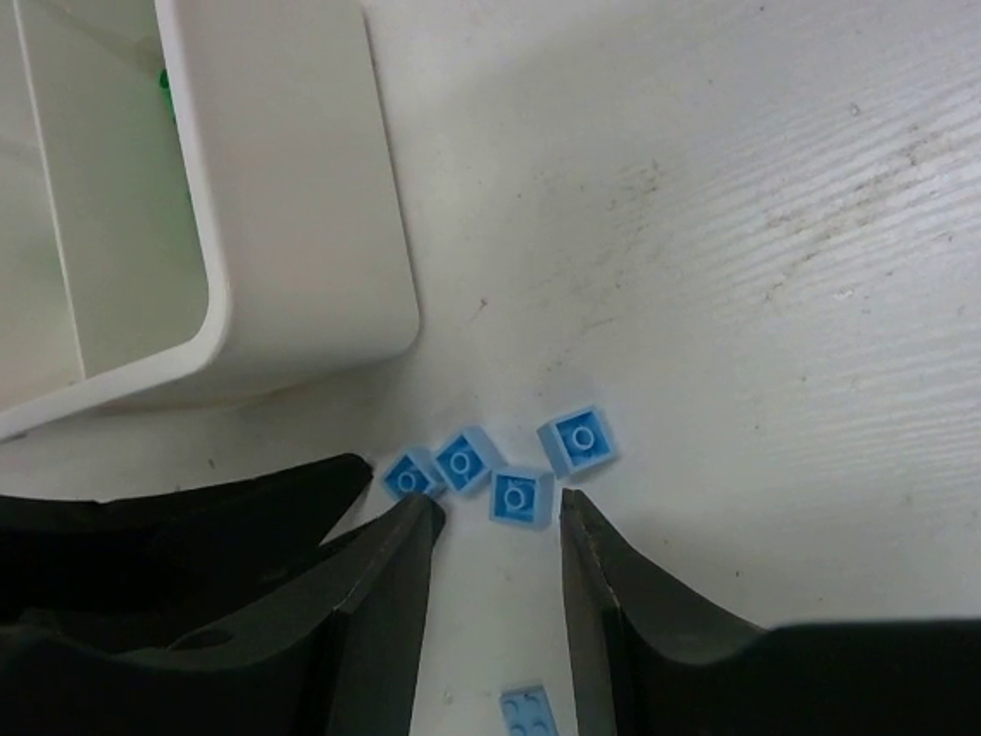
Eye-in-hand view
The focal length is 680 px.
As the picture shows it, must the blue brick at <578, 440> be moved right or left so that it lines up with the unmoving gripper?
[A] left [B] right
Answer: A
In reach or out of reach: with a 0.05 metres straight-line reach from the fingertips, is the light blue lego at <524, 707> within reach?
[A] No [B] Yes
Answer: A
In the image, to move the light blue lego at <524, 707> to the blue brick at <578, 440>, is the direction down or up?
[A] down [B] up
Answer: B
